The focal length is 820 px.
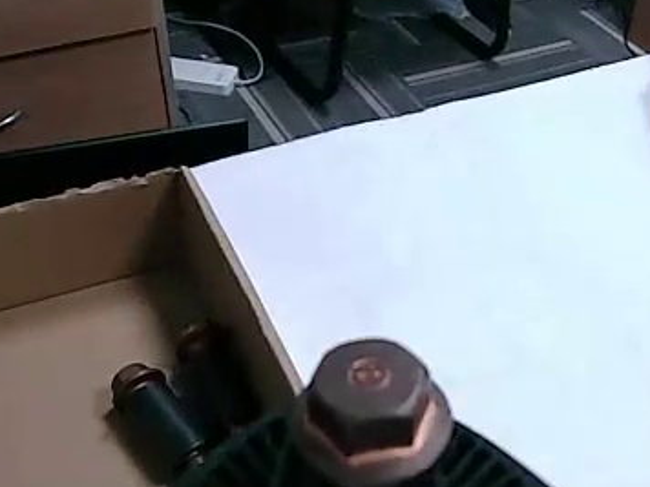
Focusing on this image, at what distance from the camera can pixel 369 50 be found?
228.0 centimetres

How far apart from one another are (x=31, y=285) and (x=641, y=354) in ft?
0.866

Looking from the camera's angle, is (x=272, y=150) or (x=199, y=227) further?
(x=272, y=150)

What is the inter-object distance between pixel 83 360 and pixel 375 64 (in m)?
1.961

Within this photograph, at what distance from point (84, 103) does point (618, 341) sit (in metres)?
1.100

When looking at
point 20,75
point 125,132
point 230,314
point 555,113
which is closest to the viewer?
point 230,314

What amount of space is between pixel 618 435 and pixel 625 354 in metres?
0.045

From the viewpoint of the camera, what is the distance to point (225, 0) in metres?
2.407

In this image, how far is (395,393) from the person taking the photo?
0.110 metres

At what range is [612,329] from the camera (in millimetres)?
362

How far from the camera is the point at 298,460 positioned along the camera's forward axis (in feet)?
0.379

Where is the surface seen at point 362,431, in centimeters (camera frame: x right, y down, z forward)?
(0.5, 2.5, 10.8)

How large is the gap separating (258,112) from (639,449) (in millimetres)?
1779

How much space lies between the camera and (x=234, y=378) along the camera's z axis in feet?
1.040

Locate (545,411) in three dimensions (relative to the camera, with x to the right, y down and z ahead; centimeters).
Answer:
(9.0, 6.9, 32.8)

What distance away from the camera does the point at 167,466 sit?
0.298m

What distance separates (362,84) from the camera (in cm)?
213.5

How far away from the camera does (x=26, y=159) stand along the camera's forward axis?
3.803ft

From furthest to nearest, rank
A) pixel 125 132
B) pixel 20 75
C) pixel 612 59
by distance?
pixel 612 59, pixel 125 132, pixel 20 75

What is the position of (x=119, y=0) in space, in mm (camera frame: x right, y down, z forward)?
(-285, -339, 1211)

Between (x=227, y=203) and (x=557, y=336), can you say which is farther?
(x=227, y=203)

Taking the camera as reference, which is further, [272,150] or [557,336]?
[272,150]
